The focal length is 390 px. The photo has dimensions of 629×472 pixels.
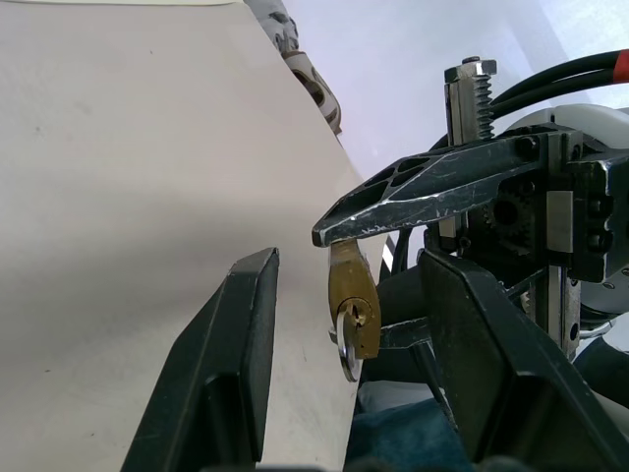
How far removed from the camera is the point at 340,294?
9.6 centimetres

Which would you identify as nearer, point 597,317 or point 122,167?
point 597,317

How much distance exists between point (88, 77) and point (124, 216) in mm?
97

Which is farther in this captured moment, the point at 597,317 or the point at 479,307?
the point at 597,317

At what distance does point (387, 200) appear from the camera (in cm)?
9.4

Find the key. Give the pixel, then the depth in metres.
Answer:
(345,346), 0.096 metres

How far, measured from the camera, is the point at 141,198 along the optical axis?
24.2cm

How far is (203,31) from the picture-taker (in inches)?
14.88

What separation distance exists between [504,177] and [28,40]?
10.36 inches

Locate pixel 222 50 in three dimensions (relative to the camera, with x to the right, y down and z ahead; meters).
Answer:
(-0.093, -0.194, 0.392)

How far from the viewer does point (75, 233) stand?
0.655 feet

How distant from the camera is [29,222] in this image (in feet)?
0.602

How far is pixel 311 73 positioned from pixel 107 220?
0.673 m

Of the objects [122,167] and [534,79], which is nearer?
[534,79]

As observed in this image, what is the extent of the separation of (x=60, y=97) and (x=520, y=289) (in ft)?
0.837

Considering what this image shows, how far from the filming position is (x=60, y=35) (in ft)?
0.782

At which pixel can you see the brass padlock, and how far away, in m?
(352, 300), 0.095 m

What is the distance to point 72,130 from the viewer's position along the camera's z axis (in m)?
0.221

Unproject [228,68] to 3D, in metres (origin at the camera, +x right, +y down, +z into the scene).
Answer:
(-0.086, -0.174, 0.390)
